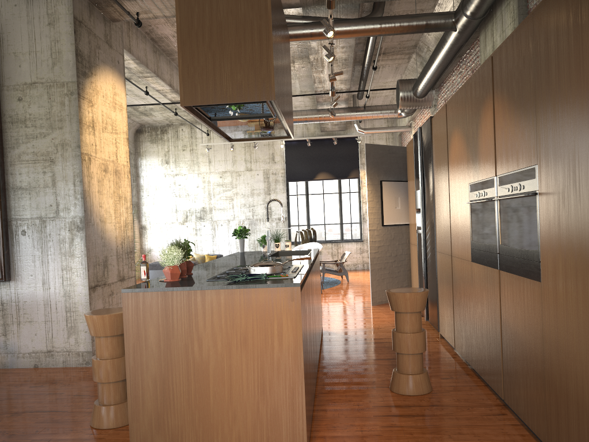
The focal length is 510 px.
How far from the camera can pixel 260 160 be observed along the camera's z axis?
1729cm

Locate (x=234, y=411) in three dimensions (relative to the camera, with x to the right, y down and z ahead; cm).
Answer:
(-41, 119, 351)

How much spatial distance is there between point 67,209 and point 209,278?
3.18 meters

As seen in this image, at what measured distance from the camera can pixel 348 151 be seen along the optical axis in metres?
17.0

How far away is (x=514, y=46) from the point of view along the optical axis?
3.75 metres

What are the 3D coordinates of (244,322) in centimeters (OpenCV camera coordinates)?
(-34, 58, 348)

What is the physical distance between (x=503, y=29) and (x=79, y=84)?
17.3ft

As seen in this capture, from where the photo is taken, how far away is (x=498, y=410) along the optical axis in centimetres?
432

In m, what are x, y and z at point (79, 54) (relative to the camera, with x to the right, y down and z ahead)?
(-2.66, -2.26, 6.32)

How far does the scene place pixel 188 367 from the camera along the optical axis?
3.52 m

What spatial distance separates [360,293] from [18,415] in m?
8.01

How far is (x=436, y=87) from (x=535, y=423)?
8.33 meters

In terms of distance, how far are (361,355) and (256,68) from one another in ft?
13.0

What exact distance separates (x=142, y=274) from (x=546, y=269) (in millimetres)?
2951

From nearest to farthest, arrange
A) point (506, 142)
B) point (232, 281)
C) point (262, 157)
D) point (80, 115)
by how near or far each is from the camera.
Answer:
1. point (232, 281)
2. point (506, 142)
3. point (80, 115)
4. point (262, 157)

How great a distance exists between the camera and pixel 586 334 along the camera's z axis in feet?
9.34

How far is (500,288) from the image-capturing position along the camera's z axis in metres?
4.31

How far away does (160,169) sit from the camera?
57.6 feet

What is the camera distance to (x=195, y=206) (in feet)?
57.5

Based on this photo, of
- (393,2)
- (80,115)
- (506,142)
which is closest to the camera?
(506,142)

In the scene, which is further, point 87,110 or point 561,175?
point 87,110

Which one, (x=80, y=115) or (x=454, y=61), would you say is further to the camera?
(x=454, y=61)
